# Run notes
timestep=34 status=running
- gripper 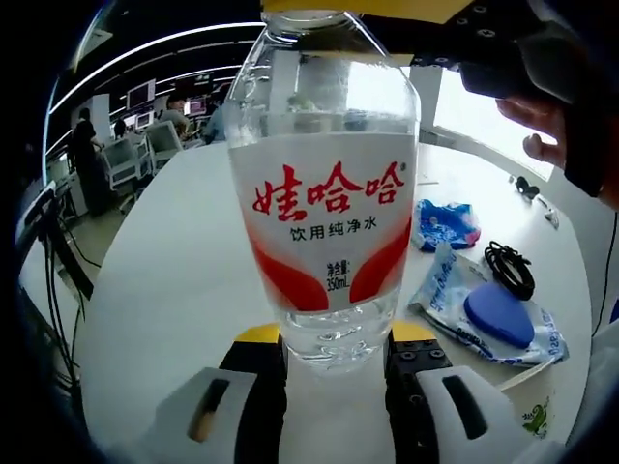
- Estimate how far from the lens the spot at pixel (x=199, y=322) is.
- 5.5 inches
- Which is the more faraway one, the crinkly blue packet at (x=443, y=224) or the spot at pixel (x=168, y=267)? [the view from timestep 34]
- the crinkly blue packet at (x=443, y=224)
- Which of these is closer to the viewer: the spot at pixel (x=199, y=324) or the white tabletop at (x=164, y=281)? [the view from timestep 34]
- the spot at pixel (x=199, y=324)
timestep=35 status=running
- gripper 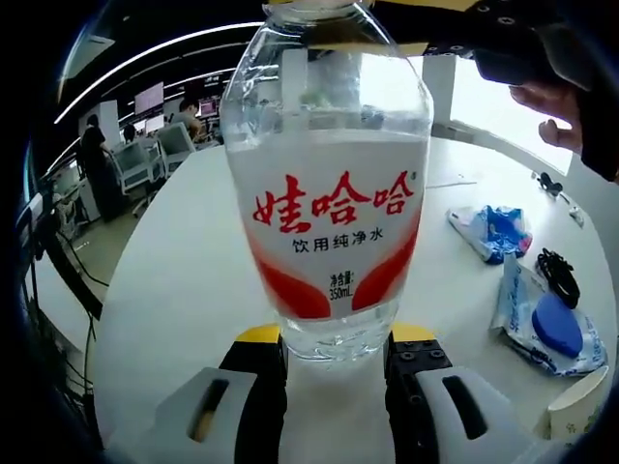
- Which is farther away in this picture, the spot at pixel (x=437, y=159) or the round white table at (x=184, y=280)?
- the spot at pixel (x=437, y=159)
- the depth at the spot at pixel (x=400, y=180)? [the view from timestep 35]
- 2.0 inches
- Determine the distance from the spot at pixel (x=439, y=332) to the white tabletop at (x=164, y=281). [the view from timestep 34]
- 11.1 inches
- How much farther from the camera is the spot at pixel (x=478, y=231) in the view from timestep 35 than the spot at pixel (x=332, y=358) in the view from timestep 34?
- 4.3 inches
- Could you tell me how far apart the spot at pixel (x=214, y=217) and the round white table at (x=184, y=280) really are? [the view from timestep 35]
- 4.5 inches
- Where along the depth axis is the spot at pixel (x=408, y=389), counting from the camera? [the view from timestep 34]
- 2.1 inches
